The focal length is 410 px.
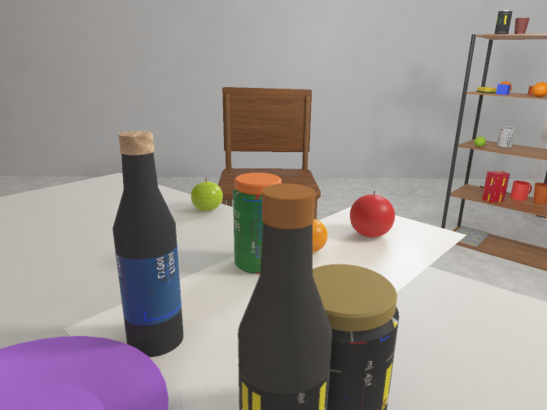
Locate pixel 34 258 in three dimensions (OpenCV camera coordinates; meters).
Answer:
(-0.367, 0.082, 0.659)

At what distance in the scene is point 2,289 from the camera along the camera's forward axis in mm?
573

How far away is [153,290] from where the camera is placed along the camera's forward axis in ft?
1.371

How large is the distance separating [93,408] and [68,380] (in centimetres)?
5.0

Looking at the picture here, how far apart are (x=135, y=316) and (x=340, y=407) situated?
228 millimetres

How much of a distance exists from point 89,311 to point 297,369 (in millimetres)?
375

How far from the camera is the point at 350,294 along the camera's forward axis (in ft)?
1.032

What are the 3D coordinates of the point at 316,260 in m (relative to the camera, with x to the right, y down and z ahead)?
(0.069, 0.089, 0.653)

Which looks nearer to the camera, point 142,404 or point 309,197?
point 309,197

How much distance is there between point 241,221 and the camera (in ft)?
1.927

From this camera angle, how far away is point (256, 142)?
2.010m

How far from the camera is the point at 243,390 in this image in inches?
10.16

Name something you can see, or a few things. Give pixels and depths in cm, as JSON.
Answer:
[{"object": "bottle", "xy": [146, 253], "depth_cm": 40.3}, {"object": "jar", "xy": [359, 335], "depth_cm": 29.3}]

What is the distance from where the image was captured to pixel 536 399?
379 mm

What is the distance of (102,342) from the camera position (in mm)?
438

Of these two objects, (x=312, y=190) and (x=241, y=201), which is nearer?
(x=312, y=190)

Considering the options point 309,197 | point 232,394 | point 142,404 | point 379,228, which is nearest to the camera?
point 309,197

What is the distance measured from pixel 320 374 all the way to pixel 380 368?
0.083 metres
